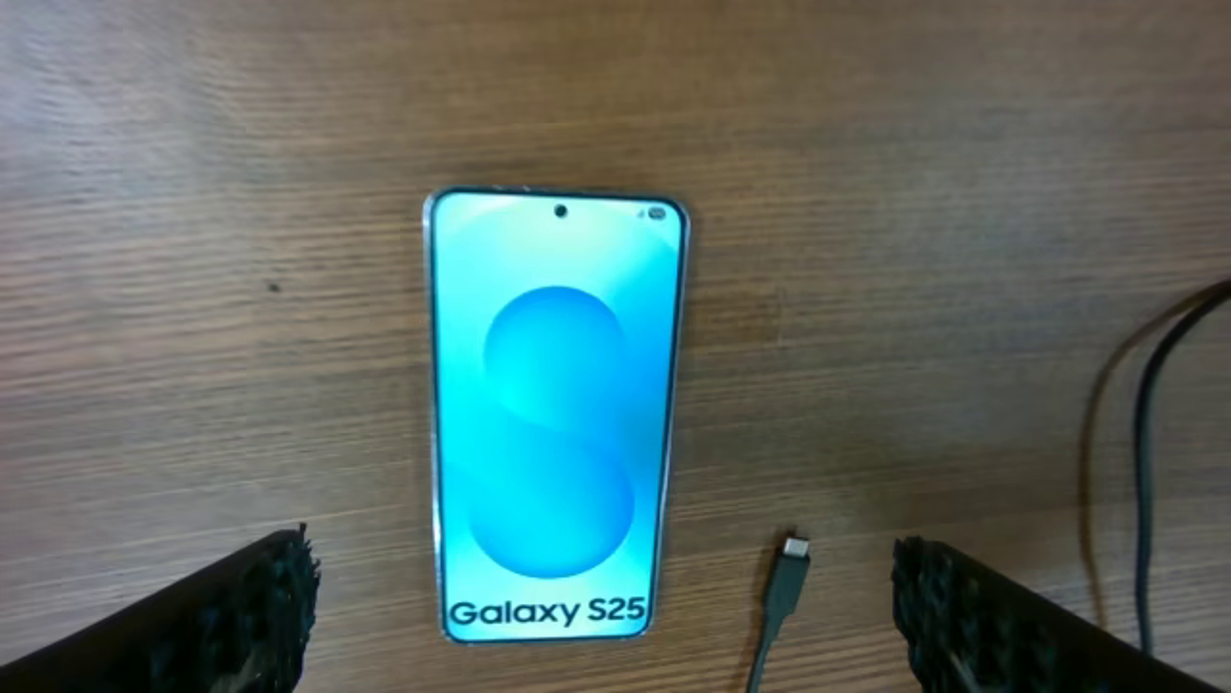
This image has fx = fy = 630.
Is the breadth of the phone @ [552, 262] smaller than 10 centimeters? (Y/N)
Y.
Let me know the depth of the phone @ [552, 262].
Somewhere near 17.1 centimeters.
